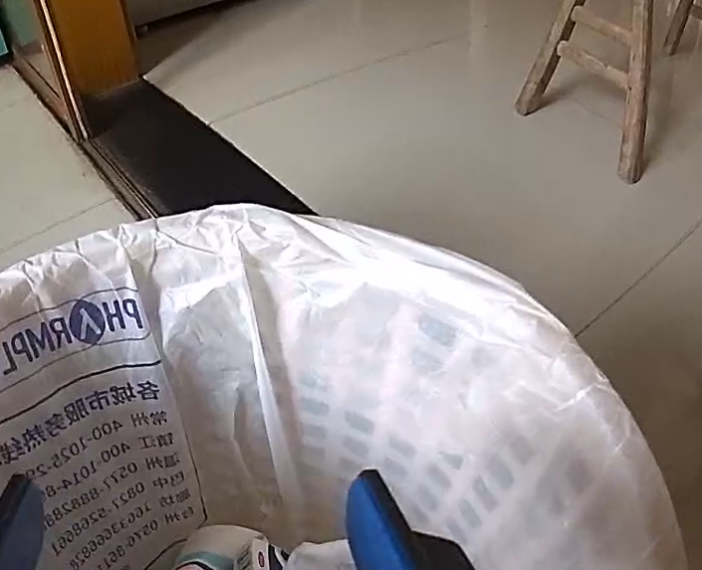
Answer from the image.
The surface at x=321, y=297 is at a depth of 238 mm.
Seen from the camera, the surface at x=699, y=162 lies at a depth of 1166 mm.
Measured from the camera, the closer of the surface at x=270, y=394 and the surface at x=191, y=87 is the surface at x=270, y=394.
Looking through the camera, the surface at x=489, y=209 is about 1021 mm away.
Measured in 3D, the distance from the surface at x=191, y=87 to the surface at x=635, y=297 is 1029 mm.
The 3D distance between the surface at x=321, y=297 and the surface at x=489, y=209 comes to 832 mm.
